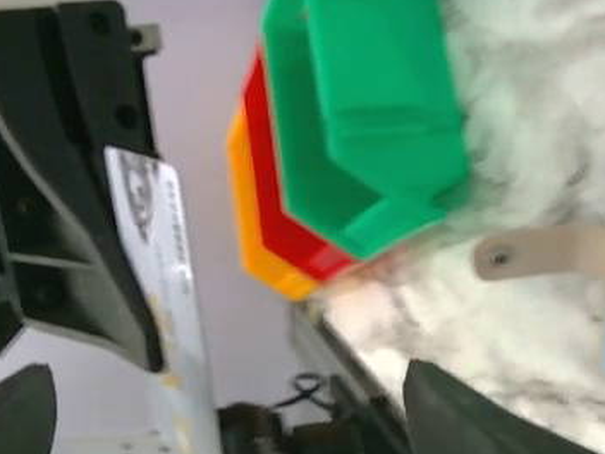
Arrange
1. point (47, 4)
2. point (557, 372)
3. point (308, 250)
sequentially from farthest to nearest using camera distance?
1. point (308, 250)
2. point (557, 372)
3. point (47, 4)

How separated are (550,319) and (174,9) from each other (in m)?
0.576

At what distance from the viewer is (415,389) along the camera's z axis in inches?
5.74

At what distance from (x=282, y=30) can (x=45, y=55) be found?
297 millimetres

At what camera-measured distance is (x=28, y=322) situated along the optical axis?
21.8 centimetres

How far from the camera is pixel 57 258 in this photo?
8.02 inches

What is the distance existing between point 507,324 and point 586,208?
8.9cm

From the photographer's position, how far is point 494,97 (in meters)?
0.354

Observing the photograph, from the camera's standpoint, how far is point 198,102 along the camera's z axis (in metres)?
0.780

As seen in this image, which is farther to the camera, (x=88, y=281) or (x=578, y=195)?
(x=578, y=195)

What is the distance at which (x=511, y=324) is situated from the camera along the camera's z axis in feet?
1.155

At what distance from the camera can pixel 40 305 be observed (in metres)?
0.220

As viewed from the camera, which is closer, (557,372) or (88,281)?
(88,281)

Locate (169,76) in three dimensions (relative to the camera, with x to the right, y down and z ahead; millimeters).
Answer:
(-151, -168, 766)

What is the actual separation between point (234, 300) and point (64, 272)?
0.631 meters

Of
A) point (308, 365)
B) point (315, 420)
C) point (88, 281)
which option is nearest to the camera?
point (88, 281)

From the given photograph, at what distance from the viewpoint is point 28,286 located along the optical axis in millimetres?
219

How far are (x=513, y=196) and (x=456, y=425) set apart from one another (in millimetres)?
244

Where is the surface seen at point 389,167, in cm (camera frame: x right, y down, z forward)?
(4.5, -3.1, 36.3)

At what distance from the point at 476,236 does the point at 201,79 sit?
18.87 inches

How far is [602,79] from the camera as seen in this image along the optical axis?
275mm

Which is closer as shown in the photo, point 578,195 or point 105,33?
point 105,33

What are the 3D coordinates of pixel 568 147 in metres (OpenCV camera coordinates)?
(0.112, -0.033, 0.298)
